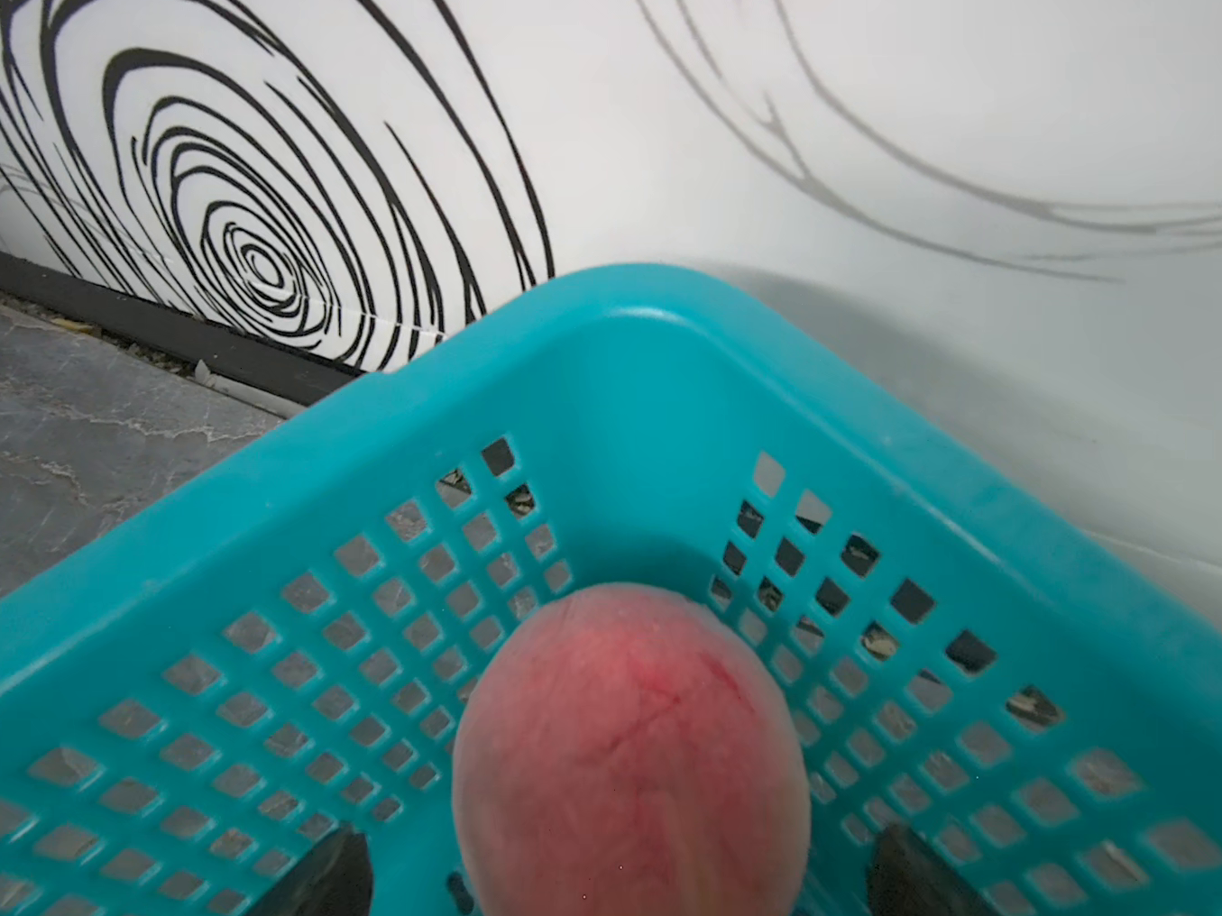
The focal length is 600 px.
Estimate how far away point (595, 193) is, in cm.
18.8
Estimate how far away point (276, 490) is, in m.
0.10
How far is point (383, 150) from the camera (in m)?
0.21
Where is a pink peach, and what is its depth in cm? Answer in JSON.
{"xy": [629, 781], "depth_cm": 10.1}
